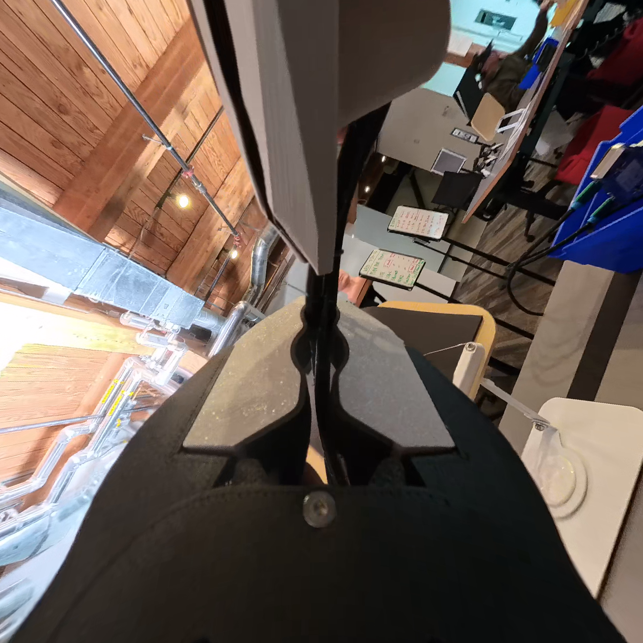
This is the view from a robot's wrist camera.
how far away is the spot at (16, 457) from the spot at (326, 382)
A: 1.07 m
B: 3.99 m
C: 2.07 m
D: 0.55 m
B: 3.99 m
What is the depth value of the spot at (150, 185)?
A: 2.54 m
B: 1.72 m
A: 2.54 m
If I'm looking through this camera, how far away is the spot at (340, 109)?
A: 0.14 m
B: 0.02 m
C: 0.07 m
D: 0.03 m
C: 0.07 m
